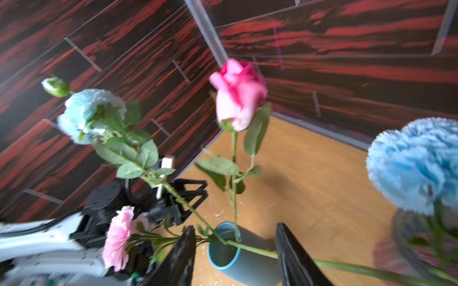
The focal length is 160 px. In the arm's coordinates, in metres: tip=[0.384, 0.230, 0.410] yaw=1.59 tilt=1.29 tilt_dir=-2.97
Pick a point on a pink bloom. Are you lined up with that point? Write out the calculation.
Pink bloom: pixel (239, 84)
Spot straight below the gripper: below the image
Error right in the image: about 0.023 m
Error up in the image: about 0.095 m
Image right, in the arm's axes = (cos(yaw), sin(yaw)) = (cos(1.59), sin(1.59)) = (-0.019, 1.000)
Image up, in the arm's axes = (-sin(yaw), cos(yaw)) = (-1.000, -0.019)
Move = error right * image right + error up * image up = 0.023 * (-0.019, 1.000) + 0.095 * (-1.000, -0.019) = (-0.095, 0.021) m
Goal = tip + move = (0.384, 0.230) + (-0.095, 0.021) = (0.289, 0.251) m
Distance to move = sqrt((-0.095)^2 + 0.021^2) = 0.097 m
Lined up (within 0.02 m)? 0.097 >= 0.02, so no
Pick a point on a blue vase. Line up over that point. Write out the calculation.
Blue vase: pixel (252, 268)
Spot straight below the gripper: below the image
Error right in the image: about -0.084 m
Error up in the image: about 0.024 m
Image right, in the arm's axes = (cos(yaw), sin(yaw)) = (cos(1.59), sin(1.59)) = (-0.019, 1.000)
Image up, in the arm's axes = (-sin(yaw), cos(yaw)) = (-1.000, -0.019)
Move = error right * image right + error up * image up = -0.084 * (-0.019, 1.000) + 0.024 * (-1.000, -0.019) = (-0.022, -0.084) m
Goal = tip + move = (0.384, 0.230) + (-0.022, -0.084) = (0.362, 0.146) m
Distance to move = sqrt((-0.022)^2 + (-0.084)^2) = 0.087 m
Lined up before moving (within 0.02 m)? 0.087 >= 0.02, so no
